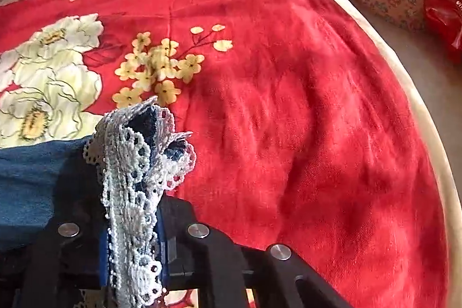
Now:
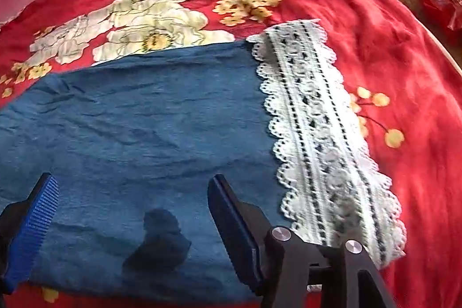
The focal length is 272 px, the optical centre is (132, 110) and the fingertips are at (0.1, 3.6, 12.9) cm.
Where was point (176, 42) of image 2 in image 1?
[50, 130]
